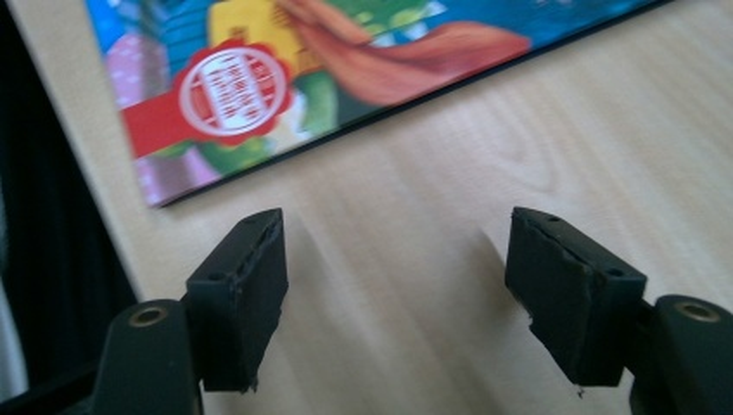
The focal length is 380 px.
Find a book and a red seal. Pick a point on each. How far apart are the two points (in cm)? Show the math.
Book: at (248, 78), depth ≈ 12.6 cm
Red seal: at (225, 102), depth ≈ 12.3 cm
Gap across the image ≈ 1.1 cm
Depth gap = 12.6 - 12.3 = 0.3 cm
Straight-line distance = √(gap across the image² + depth gap²) = √(1.1² + 0.3²) = 1.1 cm
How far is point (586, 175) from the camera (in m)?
0.117
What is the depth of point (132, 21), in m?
0.133
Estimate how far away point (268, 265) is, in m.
0.077
